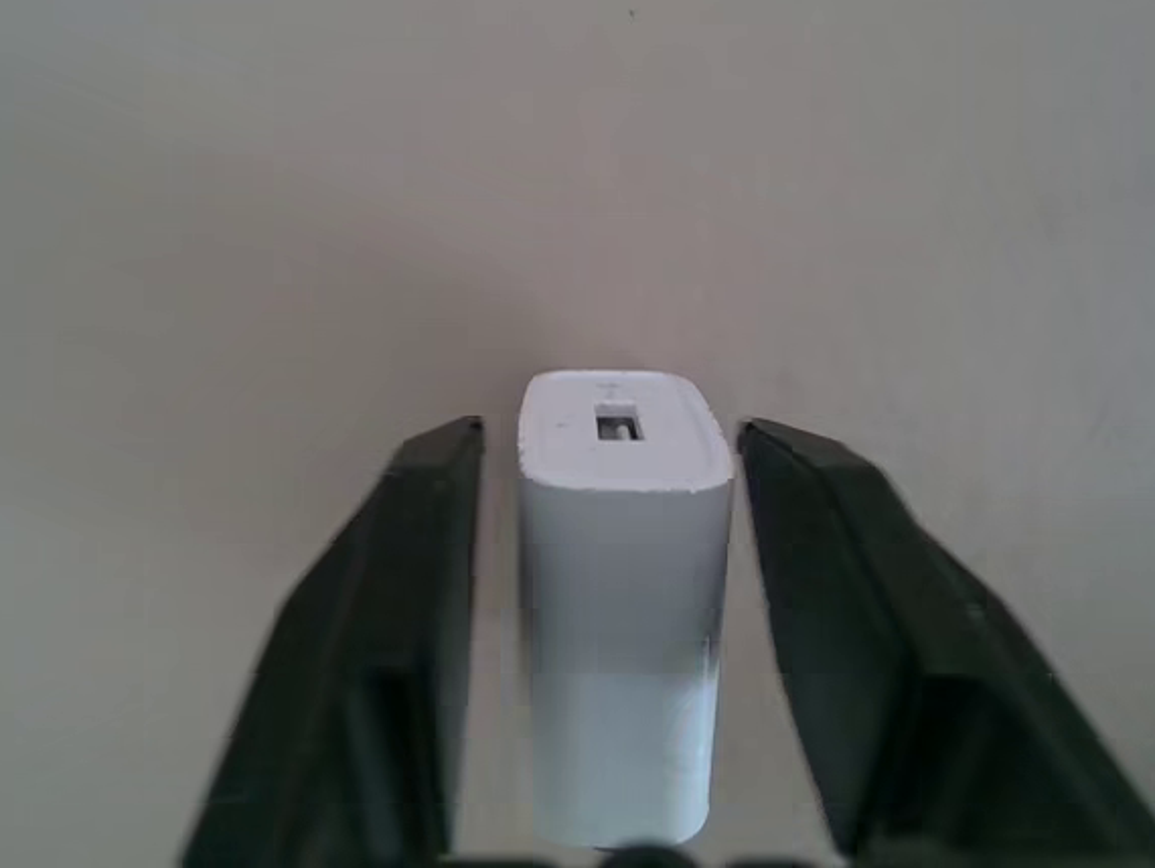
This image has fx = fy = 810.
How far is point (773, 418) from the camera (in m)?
0.117
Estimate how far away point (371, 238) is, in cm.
11.0
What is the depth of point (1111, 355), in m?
0.114
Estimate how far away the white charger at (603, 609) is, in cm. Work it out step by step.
Physical size: about 2.3 cm
Opposite edges: (521, 609), (722, 609)
Size in the image = 722 - 521 = 201 px
Distance from the camera = focal length * physical size / size in the image = 810 * 2.3 / 201 = 9.3 cm
